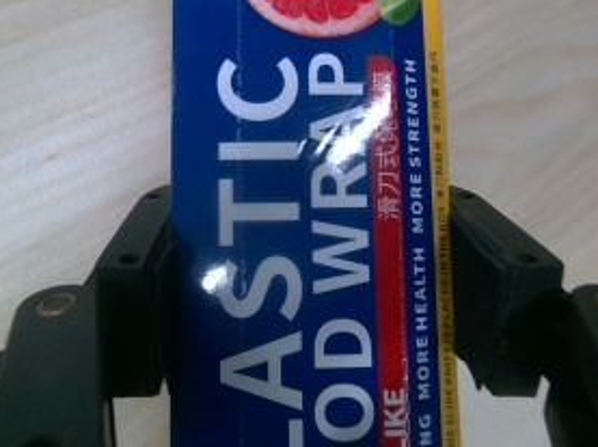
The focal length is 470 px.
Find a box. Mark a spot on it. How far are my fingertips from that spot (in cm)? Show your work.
Where the fingertips would meet: at (299, 219), depth ≈ 11.4 cm
Box: at (314, 361), depth ≈ 8.0 cm
Ahead = object depth - fingertip depth = 8.0 - 11.4 = -3.4 cm
Right of the fingertips ≈ 0.0 cm
Down from the fingertips ≈ 2.2 cm
Total distance = √(ahead² + right² + down²) = √((-3.4)² + 0.0² + 2.2²) = 4.0 cm
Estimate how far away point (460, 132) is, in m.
0.169
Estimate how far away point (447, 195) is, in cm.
8.6
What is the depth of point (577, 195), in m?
0.181
